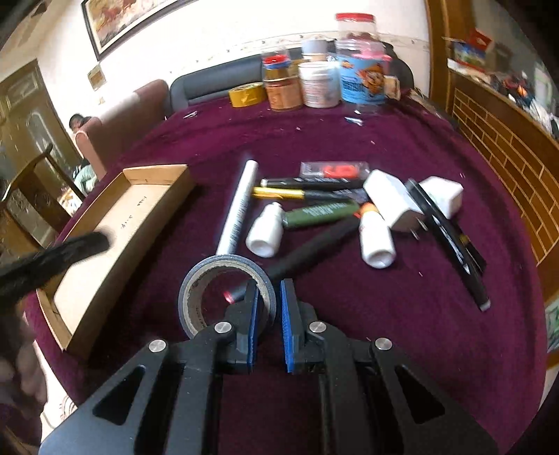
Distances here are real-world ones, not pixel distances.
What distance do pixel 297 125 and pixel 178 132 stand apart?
0.347 metres

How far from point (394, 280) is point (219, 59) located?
189.9cm

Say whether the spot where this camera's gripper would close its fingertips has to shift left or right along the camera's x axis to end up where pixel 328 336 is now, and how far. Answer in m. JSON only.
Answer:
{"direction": "right", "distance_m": 0.022}

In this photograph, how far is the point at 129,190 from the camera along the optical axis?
36.6 cm

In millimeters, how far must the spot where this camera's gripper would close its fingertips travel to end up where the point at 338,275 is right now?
78

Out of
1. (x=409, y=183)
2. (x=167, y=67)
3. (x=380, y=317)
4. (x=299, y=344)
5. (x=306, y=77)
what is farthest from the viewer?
(x=167, y=67)

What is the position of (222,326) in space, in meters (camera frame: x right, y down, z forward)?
(-0.019, 0.039, 0.079)

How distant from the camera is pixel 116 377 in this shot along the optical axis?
0.045 metres

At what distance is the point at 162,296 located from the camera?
0.655ft

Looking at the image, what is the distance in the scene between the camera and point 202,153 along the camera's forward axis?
15.35 inches

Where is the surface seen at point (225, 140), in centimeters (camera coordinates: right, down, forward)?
(-8.8, -18.2, 40.5)

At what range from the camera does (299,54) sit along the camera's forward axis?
3.564 feet

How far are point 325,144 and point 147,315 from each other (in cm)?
34.1

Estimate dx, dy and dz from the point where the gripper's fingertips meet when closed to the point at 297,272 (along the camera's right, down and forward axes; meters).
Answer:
(0.025, 0.001, 0.060)

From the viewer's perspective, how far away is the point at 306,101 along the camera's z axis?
43.3 centimetres

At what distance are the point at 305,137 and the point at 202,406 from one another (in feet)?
1.233

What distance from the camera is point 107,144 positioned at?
107.2 cm

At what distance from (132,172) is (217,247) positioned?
276 mm

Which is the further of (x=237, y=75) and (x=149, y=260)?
(x=237, y=75)

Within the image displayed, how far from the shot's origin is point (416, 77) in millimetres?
1021

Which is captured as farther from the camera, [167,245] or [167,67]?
[167,67]

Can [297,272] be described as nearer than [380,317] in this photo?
No

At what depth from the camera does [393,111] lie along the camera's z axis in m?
0.348

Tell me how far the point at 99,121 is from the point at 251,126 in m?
1.302

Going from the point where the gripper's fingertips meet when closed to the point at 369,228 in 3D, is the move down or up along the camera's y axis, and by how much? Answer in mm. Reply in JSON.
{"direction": "up", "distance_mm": 38}

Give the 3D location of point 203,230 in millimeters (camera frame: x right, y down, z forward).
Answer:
(-78, 1, 249)

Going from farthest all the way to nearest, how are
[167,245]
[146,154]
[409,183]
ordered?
[146,154], [167,245], [409,183]
